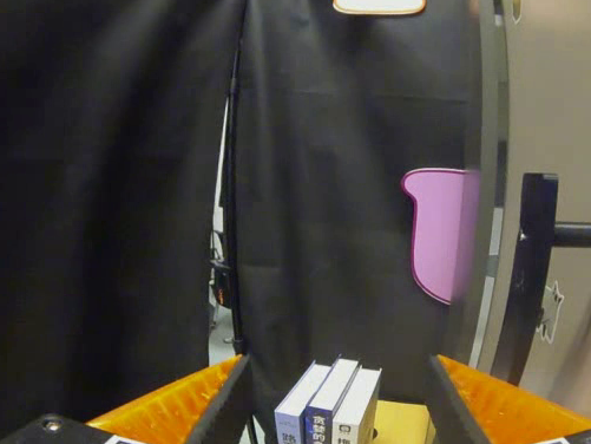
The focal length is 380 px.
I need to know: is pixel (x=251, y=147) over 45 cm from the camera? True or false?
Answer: True.
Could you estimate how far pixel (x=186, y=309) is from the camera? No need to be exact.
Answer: Its depth is about 69 cm.
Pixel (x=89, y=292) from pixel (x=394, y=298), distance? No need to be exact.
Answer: Just about 55 cm.
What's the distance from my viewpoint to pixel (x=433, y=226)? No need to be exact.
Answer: Close to 65 cm.
